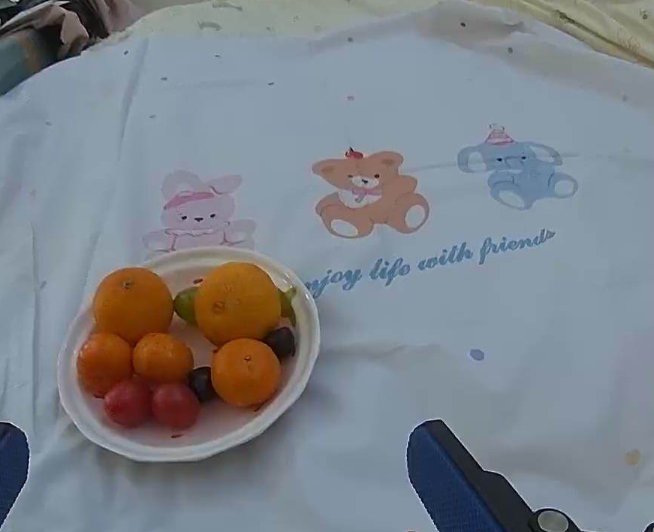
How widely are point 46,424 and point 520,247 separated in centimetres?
39.7

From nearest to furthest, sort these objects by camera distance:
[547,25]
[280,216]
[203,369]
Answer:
[203,369], [280,216], [547,25]

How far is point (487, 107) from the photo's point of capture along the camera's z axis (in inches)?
21.30

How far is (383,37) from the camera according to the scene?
756mm

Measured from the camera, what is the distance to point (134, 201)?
46.4 centimetres

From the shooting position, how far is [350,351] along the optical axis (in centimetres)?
31.8

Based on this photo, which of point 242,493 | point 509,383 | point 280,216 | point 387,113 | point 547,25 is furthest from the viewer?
point 547,25

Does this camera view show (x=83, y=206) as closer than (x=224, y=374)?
No

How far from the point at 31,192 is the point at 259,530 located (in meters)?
0.484

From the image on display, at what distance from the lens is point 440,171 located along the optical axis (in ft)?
1.485

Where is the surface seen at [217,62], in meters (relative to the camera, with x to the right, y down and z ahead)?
(-0.171, -0.349, 0.720)

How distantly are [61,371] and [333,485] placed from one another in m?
0.210

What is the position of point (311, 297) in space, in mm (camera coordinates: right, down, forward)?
(-11, 23, 338)

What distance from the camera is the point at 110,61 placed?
2.327ft

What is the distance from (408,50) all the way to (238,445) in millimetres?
665

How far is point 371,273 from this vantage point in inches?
14.54

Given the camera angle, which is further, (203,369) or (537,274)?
(537,274)

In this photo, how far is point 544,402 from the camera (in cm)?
26.6

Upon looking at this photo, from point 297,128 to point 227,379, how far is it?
350 millimetres

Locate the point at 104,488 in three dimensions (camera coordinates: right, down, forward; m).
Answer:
(-0.137, 0.144, 0.248)

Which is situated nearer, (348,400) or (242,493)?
(242,493)

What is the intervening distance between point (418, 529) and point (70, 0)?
1379mm

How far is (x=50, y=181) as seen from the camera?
50.0 centimetres
